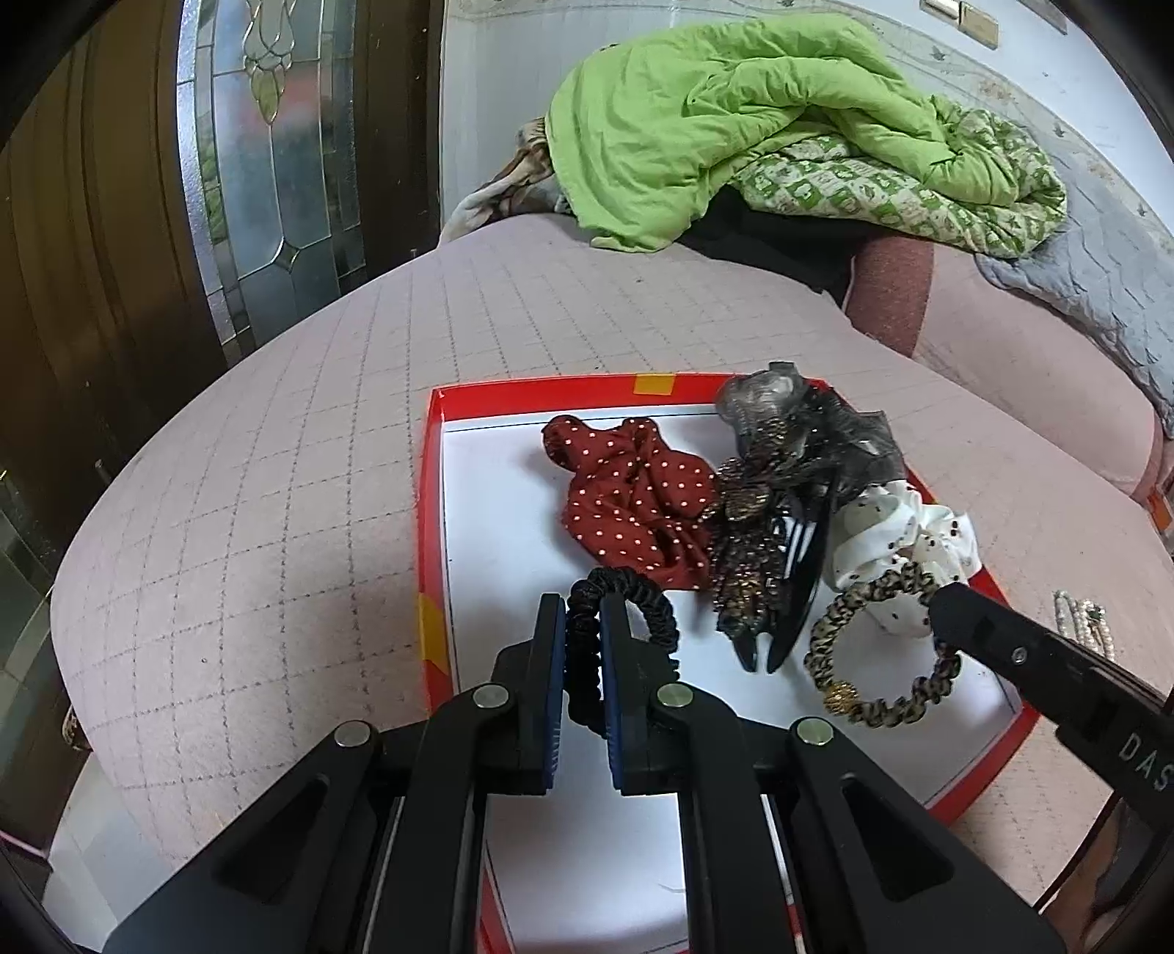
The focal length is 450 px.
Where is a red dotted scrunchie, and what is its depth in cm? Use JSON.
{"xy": [632, 507], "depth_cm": 18.6}
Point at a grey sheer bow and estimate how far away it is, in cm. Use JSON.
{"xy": [808, 426], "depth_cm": 20.9}
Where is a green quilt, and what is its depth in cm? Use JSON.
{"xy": [734, 125], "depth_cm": 42.2}
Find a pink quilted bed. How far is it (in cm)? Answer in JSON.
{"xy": [294, 441], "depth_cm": 23.4}
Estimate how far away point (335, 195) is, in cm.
61.1
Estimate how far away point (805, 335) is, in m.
0.417
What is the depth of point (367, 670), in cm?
14.8
